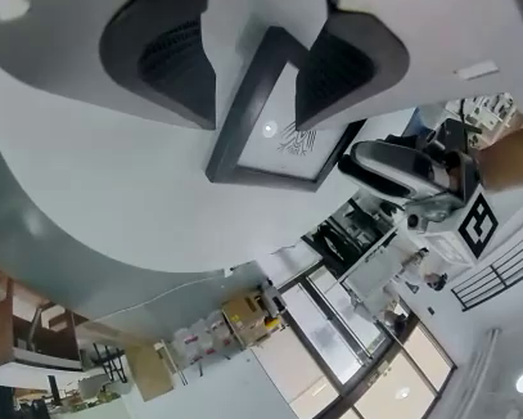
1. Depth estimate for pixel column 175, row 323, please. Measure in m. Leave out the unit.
2.16
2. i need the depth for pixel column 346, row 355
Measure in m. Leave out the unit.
3.04
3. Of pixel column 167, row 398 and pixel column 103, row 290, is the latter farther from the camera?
No
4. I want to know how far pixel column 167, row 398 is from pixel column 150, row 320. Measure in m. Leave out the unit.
1.93
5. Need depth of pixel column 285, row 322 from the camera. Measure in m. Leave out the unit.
3.45
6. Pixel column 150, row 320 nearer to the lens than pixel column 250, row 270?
Yes
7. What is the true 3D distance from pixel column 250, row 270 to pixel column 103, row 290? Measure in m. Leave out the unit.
1.59
